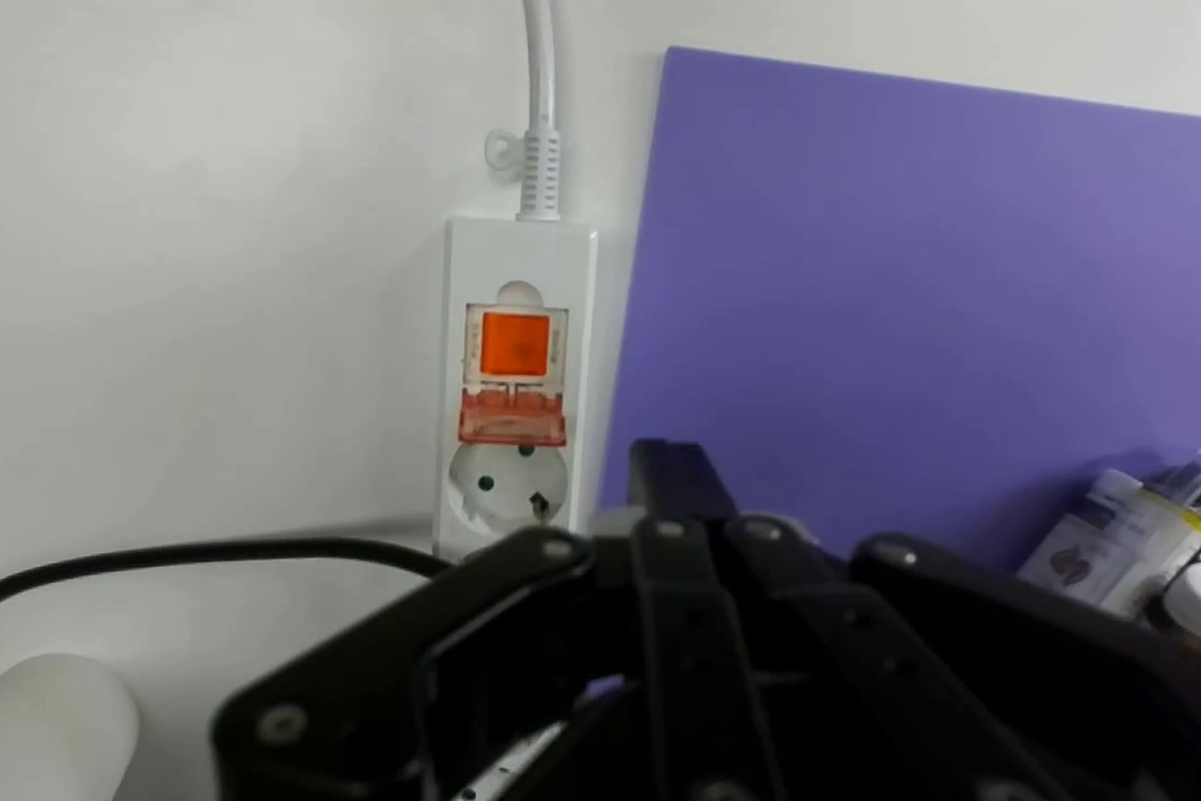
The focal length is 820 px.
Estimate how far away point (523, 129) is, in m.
0.282
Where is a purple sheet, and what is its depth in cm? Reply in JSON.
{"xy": [927, 337], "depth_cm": 30.4}
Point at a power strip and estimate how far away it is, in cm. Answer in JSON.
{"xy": [527, 290], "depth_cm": 25.9}
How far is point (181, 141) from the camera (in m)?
0.278
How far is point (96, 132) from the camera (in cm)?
27.6
